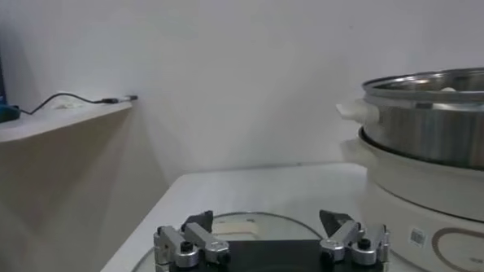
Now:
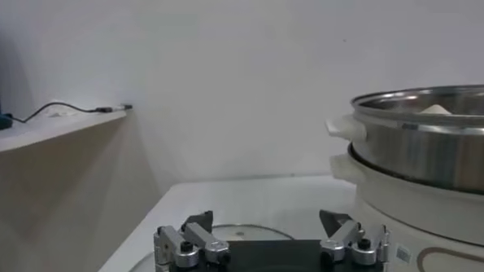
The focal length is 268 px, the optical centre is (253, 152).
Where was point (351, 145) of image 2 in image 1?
[363, 129]
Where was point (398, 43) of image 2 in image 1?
[406, 27]
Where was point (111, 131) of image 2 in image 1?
[116, 122]
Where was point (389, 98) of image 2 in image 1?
[400, 82]
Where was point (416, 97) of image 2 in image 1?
[427, 81]
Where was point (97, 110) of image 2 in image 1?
[103, 101]
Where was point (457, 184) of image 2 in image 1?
[474, 163]
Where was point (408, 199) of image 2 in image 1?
[422, 180]
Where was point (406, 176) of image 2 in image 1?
[420, 156]
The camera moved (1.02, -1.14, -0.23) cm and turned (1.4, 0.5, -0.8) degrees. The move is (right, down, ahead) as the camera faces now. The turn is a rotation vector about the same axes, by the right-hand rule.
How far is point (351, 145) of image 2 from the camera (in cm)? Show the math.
In image 1: (363, 129)
Lens distortion: small
Corrected for the turn = (363, 129) rotated by (-1.4, -0.5, 0.8) degrees = (360, 137)
Parallax in x = 360 - 351 = 9 px, too small to triangulate
Depth: about 39.6 cm
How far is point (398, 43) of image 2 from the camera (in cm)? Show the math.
In image 1: (406, 27)
Lens distortion: small
Corrected for the turn = (406, 27) rotated by (-1.4, -0.5, 0.8) degrees = (403, 38)
Parallax in x = 403 - 398 = 5 px, too small to triangulate
Depth: about 59.9 cm
